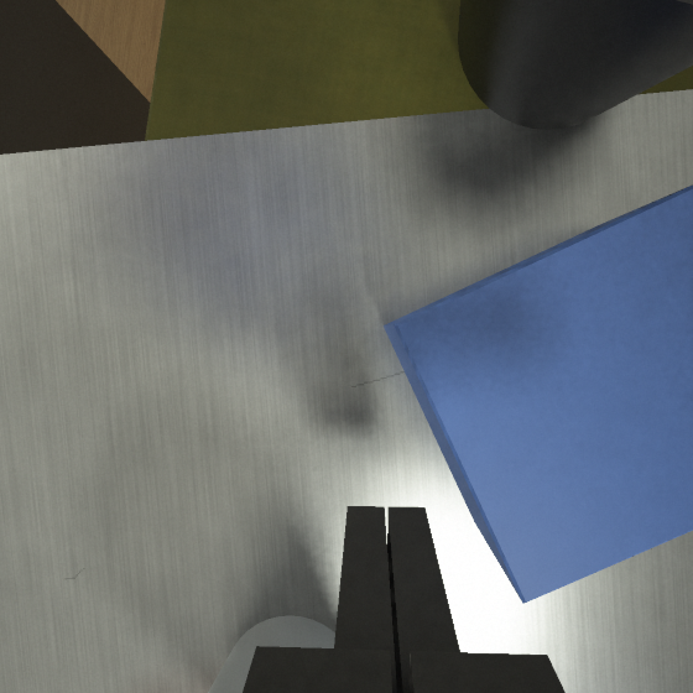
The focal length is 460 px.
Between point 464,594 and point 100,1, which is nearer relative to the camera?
point 464,594

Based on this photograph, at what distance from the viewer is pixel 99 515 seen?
0.546 feet

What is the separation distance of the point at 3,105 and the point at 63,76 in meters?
0.123

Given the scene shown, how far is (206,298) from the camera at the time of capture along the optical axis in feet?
0.533

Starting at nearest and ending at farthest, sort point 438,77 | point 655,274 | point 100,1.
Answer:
point 655,274 → point 438,77 → point 100,1

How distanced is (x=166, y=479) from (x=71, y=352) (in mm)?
57

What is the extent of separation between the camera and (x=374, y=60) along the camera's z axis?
158 mm

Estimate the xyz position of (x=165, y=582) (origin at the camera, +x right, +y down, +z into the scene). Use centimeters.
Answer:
(-6.6, 8.6, 16.7)

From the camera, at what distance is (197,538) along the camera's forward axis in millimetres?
166

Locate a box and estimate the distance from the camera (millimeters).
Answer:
(568, 396), 111 millimeters

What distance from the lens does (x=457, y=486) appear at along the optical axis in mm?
163

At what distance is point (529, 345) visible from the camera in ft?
0.364

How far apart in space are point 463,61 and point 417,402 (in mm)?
116

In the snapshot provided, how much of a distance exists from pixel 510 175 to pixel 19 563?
225mm

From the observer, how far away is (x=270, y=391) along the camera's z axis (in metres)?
0.163

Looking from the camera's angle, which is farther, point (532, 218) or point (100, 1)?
point (100, 1)

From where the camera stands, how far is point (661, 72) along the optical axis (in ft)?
0.354

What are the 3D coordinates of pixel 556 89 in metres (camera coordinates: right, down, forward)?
(0.057, -0.069, 0.123)
